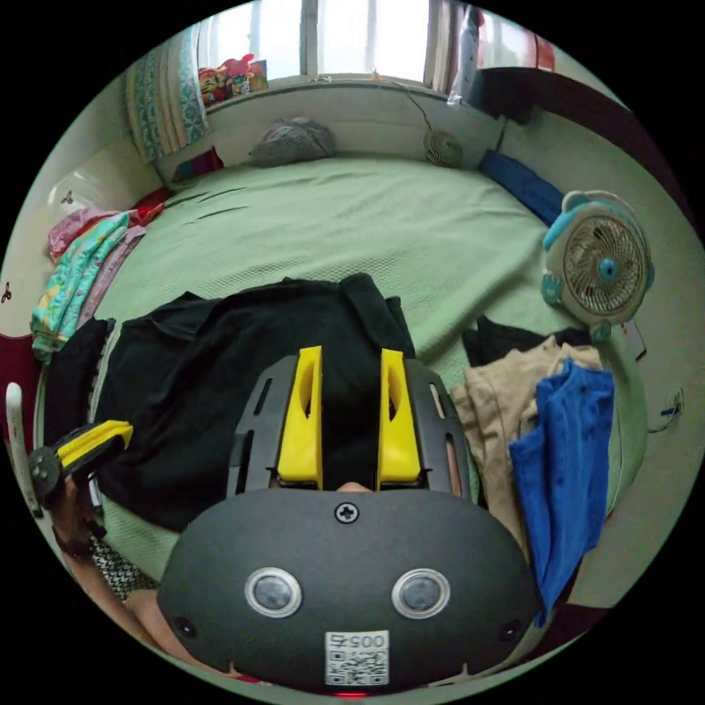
depth to the spot at (453,205):
48.0 centimetres
viewer distance to the spot at (422,334):
24.8 centimetres
depth of the spot at (404,240):
36.3 centimetres
the spot at (435,329) z distance from camera:
24.9 centimetres
the spot at (469,217) camera distance:
45.3 centimetres
the spot at (308,212) camera depth:
43.2 centimetres
